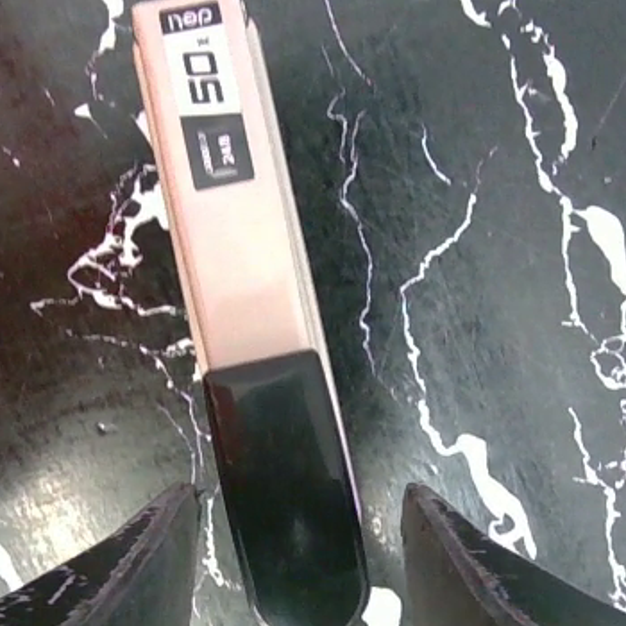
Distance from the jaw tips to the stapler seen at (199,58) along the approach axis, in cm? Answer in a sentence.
Depth-wise, along the approach, the stapler seen at (199,58) lies in front of the fingers by 7.3 centimeters.
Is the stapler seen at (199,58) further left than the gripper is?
yes
